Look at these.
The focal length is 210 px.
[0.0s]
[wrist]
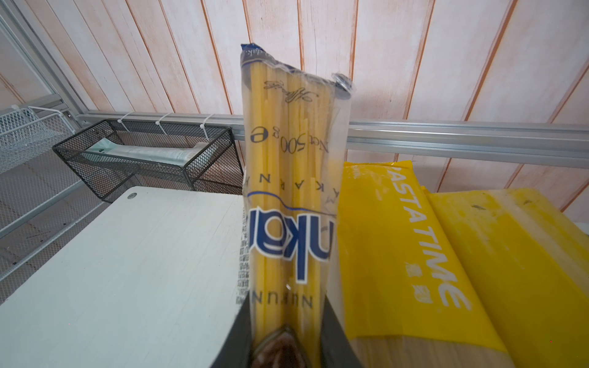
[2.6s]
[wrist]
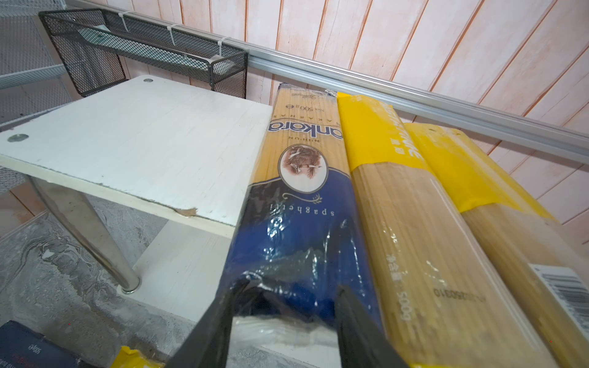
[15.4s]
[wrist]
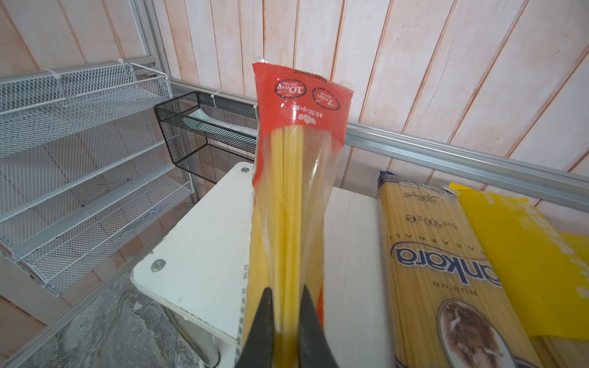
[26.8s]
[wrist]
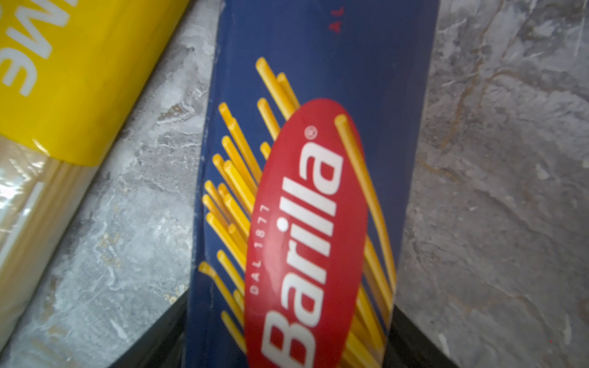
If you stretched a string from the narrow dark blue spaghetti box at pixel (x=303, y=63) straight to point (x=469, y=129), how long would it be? 8.7 cm.
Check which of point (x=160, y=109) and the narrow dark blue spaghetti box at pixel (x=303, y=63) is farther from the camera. Point (x=160, y=109).
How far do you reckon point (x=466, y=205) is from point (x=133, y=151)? 16.0 cm.
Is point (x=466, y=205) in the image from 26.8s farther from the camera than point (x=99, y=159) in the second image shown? No.
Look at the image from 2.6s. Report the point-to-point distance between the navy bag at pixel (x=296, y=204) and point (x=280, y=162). 4.3 cm.
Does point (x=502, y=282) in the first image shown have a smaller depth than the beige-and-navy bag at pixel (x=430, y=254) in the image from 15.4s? Yes.
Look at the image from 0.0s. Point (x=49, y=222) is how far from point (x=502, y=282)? 77.8 cm.
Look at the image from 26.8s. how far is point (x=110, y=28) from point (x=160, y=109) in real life 3.2 cm.
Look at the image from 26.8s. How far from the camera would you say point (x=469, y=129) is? 9.4 cm.
